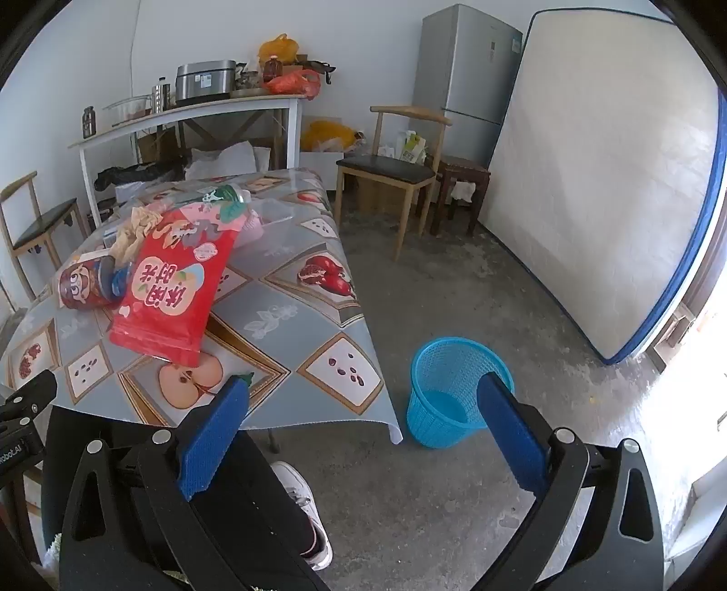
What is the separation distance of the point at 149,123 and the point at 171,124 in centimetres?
110.0

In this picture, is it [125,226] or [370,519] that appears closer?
[125,226]

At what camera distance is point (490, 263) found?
4.657 ft

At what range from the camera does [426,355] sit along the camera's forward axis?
64.8 centimetres

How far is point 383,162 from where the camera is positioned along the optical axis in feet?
4.118

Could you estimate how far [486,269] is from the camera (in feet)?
4.462

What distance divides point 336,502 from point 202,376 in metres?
0.503

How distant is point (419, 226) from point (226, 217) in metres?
1.339

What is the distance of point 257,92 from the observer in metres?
0.820

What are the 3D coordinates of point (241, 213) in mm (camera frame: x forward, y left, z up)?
(306, 143, 105)

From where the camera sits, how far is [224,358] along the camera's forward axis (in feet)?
0.790

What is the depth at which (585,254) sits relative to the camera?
100.5 centimetres

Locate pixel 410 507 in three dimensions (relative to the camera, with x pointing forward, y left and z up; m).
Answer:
(0.520, -0.119, -0.485)

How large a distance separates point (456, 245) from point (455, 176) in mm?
400

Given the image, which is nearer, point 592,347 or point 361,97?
point 592,347

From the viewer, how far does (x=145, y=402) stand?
187 millimetres

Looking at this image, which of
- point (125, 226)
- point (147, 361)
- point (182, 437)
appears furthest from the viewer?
point (125, 226)

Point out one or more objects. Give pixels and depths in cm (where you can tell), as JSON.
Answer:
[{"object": "blue mesh waste basket", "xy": [455, 387]}, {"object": "fridge", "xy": [468, 77], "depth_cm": 133.6}, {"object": "upright mattress", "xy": [605, 173]}, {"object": "red bag", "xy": [173, 291], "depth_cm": 24.9}]
